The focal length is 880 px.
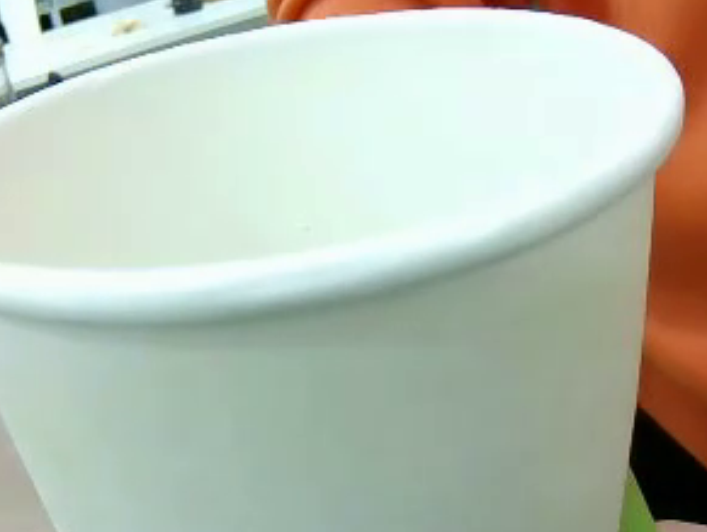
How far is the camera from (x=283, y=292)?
0.064m

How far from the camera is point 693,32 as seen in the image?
0.816 ft

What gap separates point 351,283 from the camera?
0.064 m

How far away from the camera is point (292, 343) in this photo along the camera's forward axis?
0.220 feet

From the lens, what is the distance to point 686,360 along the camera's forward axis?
0.289 metres
